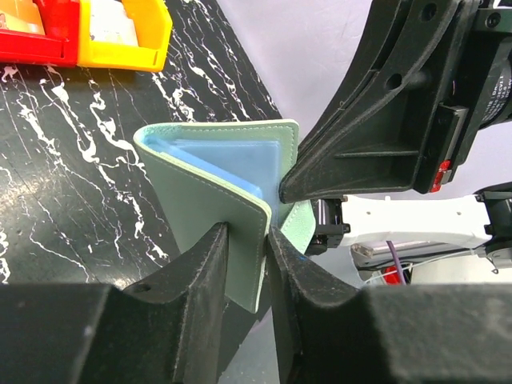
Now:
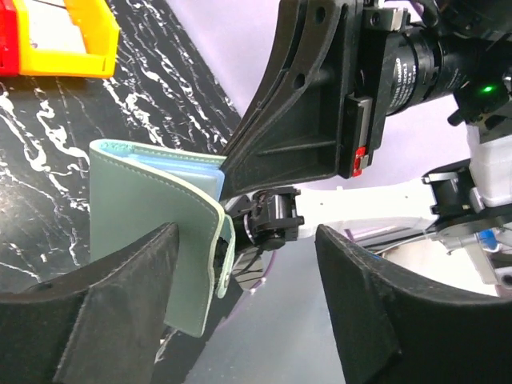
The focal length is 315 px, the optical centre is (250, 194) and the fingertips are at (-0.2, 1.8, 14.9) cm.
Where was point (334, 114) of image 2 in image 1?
[420, 122]
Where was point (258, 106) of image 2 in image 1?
[340, 106]
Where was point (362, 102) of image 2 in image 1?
[458, 111]
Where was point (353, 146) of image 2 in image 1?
[438, 159]
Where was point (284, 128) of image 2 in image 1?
[366, 131]
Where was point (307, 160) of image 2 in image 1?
[379, 169]
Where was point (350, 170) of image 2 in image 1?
[430, 185]
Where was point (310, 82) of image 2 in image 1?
[407, 83]
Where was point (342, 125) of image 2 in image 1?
[429, 134]
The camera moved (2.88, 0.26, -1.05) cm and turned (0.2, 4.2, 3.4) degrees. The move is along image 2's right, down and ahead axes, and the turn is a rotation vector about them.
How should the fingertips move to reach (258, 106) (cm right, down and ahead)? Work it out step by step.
In image 1: (340, 106)
Lens distortion: small
Without the rotation = (340, 106) rotated by (-0.2, -4.2, -3.4) degrees = (310, 104)
Disparity in x = 310 − 258 = 52 px
Pixels from centre = 310 − 250 = 60 px
Depth = (focal length × move right − pixels from centre × move ahead) ÷ disparity = (315 × 2.88 − 60 × (-1.05)) ÷ 52 = (907.2 − (-63)) ÷ 52 = 970.2 ÷ 52 = 18.7 cm
Right of the camera = (x − centre x) × depth ÷ focal length = (258 − 250) × 18.7 ÷ 315 = 0.5 cm
Down from the camera = (y − centre y) × depth ÷ focal length = (106 − 194) × 18.7 ÷ 315 = -5.2 cm
From the fingertips = (right, down, depth) − fingertips = (0.5, -5.2, 18.7) − (-0.2, 1.8, 14.9) = (0.7, -7.0, 3.8) cm
Between the fingers? no
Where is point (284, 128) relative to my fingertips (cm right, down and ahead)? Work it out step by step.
In image 1: (366, 131)
Lens distortion: small
Without the rotation = (366, 131) rotated by (-0.2, -4.2, -3.4) degrees = (337, 128)
Disparity in x = 337 − 284 = 53 px
Pixels from centre = 337 − 250 = 87 px
Depth = (focal length × move right − pixels from centre × move ahead) ÷ disparity = (315 × 2.88 − 87 × (-1.05)) ÷ 53 = (907.2 − (-91.35)) ÷ 53 = 998.55 ÷ 53 = 18.8 cm
Right of the camera = (x − centre x) × depth ÷ focal length = (284 − 250) × 18.8 ÷ 315 = 2.0 cm
Down from the camera = (y − centre y) × depth ÷ focal length = (128 − 194) × 18.8 ÷ 315 = -3.9 cm
From the fingertips = (right, down, depth) − fingertips = (2.0, -3.9, 18.8) − (-0.2, 1.8, 14.9) = (2.2, -5.7, 3.9) cm
Between the fingers? no
